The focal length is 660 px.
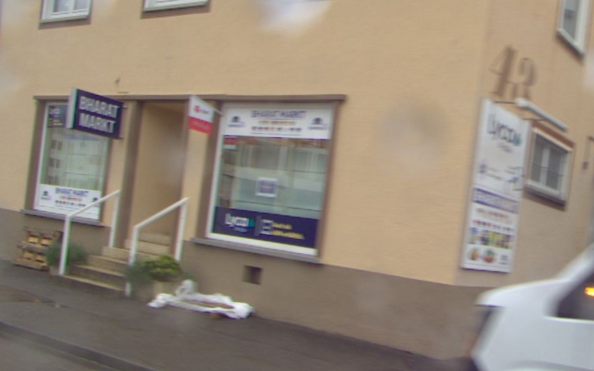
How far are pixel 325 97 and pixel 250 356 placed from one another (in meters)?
4.08

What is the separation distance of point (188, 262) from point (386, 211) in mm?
4221

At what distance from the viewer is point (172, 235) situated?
484 inches

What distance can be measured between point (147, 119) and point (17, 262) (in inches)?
174

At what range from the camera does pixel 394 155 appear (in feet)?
30.6

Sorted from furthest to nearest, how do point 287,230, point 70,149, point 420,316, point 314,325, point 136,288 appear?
point 70,149, point 136,288, point 287,230, point 314,325, point 420,316

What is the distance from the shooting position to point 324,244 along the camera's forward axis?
9.92m

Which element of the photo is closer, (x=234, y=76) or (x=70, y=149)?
(x=234, y=76)

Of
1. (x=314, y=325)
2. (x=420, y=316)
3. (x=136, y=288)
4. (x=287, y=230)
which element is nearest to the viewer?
(x=420, y=316)

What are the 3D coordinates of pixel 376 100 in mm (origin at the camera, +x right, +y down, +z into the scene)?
(1144, -1173, 9648)

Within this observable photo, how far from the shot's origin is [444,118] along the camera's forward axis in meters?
8.83

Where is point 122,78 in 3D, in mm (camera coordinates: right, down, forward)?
(-3229, -1914, 13940)

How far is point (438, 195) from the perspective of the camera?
873cm

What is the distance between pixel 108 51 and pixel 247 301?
6.16 m

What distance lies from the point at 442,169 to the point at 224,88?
15.3 feet

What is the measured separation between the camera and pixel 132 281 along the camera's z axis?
11.3 m

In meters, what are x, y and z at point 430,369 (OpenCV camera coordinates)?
(1.70, 2.29, 8.30)

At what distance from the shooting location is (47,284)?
12.6 meters

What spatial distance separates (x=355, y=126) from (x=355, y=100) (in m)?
0.38

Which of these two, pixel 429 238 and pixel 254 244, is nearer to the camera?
pixel 429 238

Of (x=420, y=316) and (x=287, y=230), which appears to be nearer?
(x=420, y=316)

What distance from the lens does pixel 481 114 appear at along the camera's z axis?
860 centimetres

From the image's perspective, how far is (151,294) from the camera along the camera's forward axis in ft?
37.1
